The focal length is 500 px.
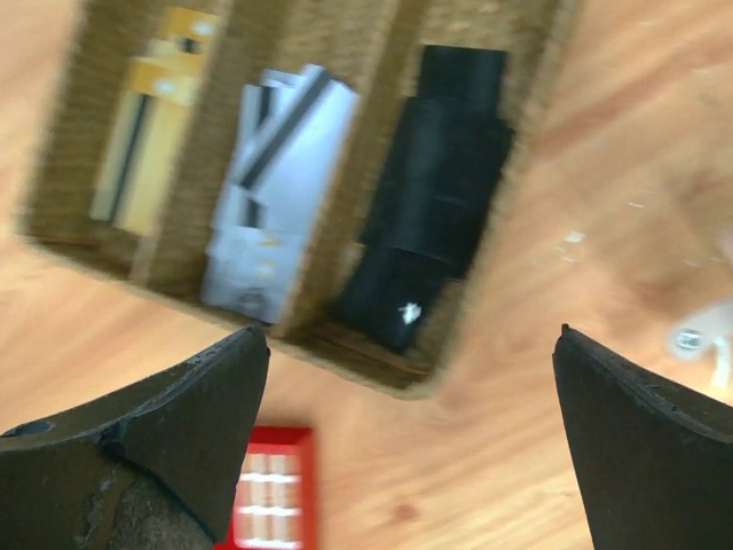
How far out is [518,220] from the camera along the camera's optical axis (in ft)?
0.935

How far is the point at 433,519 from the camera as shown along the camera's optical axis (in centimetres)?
29.9

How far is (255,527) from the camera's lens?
0.300 metres

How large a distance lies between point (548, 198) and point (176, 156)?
206 mm

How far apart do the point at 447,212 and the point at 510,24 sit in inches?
4.60

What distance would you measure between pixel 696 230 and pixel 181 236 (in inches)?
11.55

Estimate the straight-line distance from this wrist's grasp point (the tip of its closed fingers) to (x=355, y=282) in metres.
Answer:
0.156

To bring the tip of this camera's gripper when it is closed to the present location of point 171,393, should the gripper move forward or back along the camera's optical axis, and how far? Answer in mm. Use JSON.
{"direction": "back", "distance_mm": 53}

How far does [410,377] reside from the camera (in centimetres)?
26.6

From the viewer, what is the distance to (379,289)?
29.8 centimetres

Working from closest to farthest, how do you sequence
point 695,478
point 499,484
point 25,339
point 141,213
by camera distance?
point 695,478
point 499,484
point 141,213
point 25,339

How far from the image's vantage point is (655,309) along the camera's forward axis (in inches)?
10.50

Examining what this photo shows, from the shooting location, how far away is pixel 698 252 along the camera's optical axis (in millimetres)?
261

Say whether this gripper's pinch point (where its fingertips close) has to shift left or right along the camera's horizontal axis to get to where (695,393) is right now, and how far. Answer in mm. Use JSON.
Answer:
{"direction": "right", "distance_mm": 51}

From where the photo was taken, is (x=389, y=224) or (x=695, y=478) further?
(x=389, y=224)

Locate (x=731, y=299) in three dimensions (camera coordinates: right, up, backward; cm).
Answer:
(20.5, -1.4, -25.7)

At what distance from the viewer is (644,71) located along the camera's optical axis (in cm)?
26.7

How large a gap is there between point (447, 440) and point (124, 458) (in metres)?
0.246

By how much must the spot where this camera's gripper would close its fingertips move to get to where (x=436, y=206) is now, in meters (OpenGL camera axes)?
(0.028, 0.059, -0.139)

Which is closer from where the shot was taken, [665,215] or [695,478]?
[695,478]

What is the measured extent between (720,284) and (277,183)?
0.859 feet

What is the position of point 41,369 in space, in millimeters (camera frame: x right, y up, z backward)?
(-225, -66, -366)

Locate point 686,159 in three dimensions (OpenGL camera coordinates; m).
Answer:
(0.181, 0.065, -0.262)

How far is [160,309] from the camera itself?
0.343 metres

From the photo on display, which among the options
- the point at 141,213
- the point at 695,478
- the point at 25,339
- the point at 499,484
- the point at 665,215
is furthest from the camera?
the point at 25,339

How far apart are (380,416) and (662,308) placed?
0.178 m
